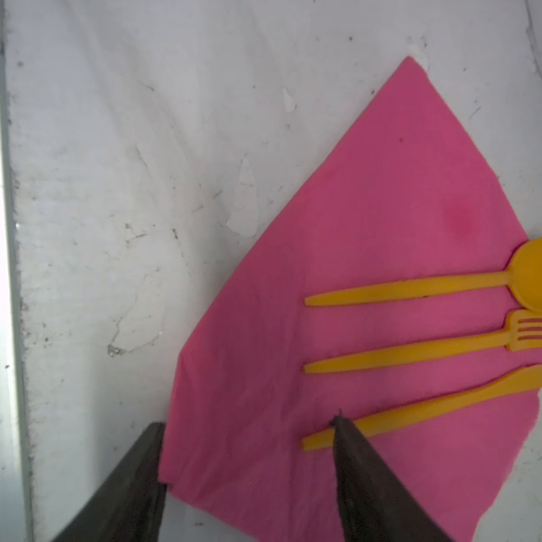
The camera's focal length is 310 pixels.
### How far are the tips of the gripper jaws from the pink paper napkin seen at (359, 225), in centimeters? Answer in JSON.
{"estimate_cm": 9.6}

